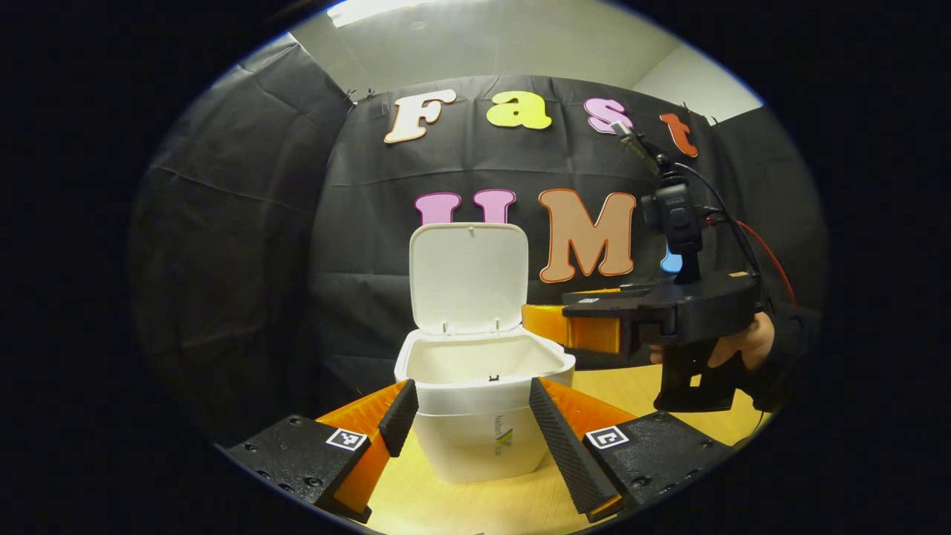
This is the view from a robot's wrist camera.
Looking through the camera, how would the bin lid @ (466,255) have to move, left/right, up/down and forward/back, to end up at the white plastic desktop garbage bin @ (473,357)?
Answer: Right: 10 mm, then down: 196 mm, then forward: 16 mm
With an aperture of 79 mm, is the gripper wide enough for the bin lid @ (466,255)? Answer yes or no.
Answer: No
